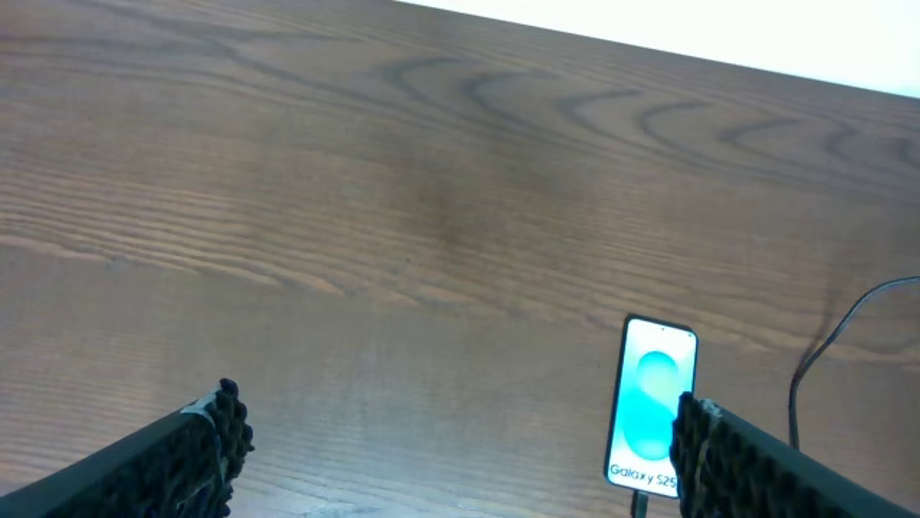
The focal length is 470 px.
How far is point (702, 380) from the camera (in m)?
0.465
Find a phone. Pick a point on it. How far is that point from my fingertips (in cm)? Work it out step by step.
Where the fingertips would meet: at (458, 424), depth: about 9.5 cm
Phone: at (656, 373), depth: about 45.4 cm
Ahead = object depth - fingertip depth = 45.4 - 9.5 = 35.9 cm
Right of the fingertips: about 18.9 cm
Down from the fingertips: about 7.7 cm
Distance = sqrt(ahead^2 + right^2 + down^2) = sqrt(35.9^2 + 18.9^2 + 7.7^2) = 41.3 cm
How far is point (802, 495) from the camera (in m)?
0.065
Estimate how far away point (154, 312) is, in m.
0.426
